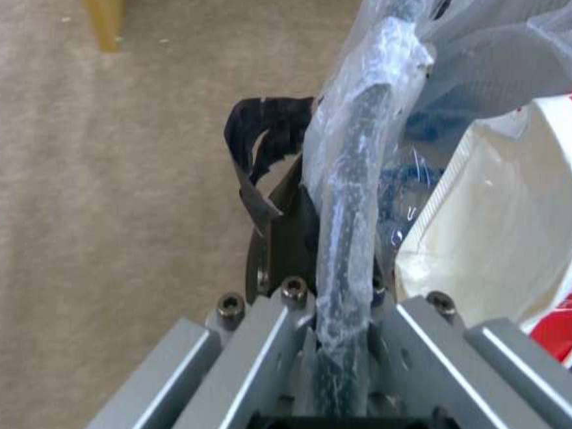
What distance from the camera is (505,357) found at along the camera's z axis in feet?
0.25

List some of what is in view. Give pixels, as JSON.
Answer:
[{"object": "cup", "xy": [523, 236]}]

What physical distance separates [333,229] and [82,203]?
435 millimetres

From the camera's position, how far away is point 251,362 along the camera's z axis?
75 millimetres

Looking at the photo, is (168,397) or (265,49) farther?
(265,49)

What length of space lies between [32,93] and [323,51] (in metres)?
0.46

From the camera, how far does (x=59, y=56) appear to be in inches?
19.03

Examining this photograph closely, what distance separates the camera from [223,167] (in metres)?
0.47

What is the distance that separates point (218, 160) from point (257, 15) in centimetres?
24.0

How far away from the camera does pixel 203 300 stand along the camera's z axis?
40.4 centimetres

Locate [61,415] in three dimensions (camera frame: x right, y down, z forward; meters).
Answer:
(-0.253, 0.170, 0.349)

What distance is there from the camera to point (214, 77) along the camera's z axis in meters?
0.51

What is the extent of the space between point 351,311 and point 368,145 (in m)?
0.04

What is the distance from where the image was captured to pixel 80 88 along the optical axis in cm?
47.3

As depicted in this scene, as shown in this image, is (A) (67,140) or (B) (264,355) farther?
(A) (67,140)

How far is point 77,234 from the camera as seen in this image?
409 millimetres

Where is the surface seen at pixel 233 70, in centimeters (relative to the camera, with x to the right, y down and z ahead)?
(-8.8, -17.9, 52.4)

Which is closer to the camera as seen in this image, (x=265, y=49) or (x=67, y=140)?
(x=67, y=140)
